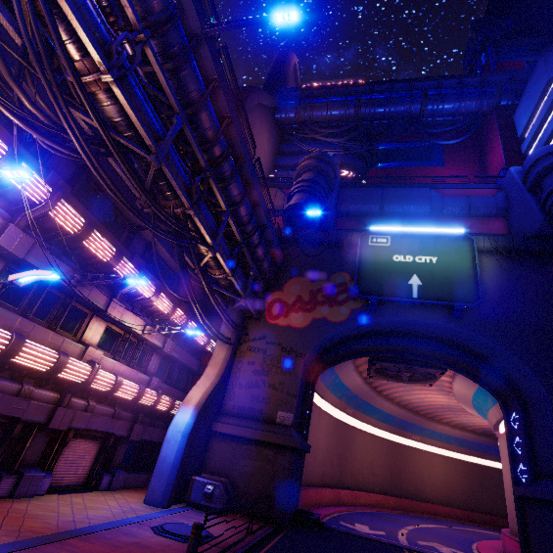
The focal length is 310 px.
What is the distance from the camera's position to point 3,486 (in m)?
10.5

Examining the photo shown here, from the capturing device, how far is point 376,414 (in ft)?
124

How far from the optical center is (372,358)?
24317mm

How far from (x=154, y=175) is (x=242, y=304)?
10.4 meters

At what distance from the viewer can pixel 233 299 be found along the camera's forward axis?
64.5 ft

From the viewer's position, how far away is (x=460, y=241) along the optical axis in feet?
69.2

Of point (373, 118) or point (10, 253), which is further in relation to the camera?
point (373, 118)

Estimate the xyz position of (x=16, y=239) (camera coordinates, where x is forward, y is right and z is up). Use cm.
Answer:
(1043, -833, 118)

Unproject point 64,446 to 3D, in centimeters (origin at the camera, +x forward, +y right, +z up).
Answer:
(1293, -869, -700)

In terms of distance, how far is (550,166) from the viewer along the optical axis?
20.1 m

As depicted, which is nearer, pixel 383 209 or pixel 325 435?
pixel 383 209

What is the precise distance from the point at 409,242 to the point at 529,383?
10914 millimetres

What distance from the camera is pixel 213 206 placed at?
1626cm

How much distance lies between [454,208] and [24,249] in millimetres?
27533

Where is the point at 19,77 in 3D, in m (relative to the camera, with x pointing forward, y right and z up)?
(7.93, -6.16, 4.75)

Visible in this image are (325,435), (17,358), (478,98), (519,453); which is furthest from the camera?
(478,98)

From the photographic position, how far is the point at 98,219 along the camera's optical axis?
14444 mm

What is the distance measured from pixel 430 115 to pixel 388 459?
45.1 metres

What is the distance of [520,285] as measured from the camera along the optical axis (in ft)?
63.2

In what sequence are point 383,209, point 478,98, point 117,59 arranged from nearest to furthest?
point 117,59 < point 383,209 < point 478,98

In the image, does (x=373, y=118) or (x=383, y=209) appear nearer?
(x=383, y=209)

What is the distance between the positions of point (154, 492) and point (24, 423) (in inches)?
242

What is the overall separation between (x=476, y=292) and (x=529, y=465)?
390 inches
